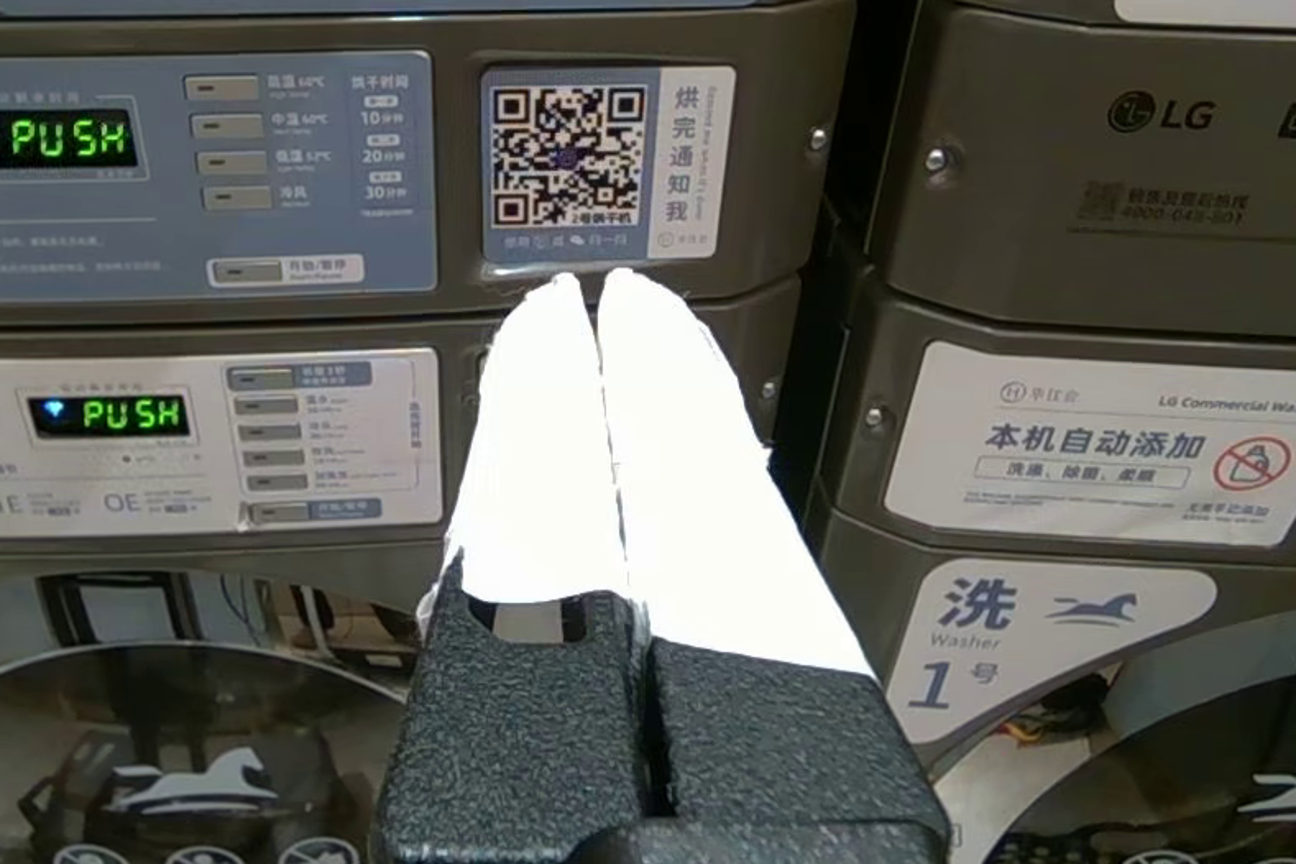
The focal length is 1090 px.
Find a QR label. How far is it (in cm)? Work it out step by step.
Pixel: (574, 156)
Endpoints: (482, 171), (725, 169)
Apparent span = √((725 − 482)² + (171 − 169)²) = 243 px
Real span ≈ 10.0 cm
Distance from the camera = focal length × real span / apparent span = 1090 × 10.0 / 243 = 44.9 cm
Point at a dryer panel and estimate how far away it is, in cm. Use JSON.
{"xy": [51, 178], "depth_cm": 42.1}
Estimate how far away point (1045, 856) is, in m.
0.696
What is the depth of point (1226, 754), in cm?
64.1
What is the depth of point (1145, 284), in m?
0.454
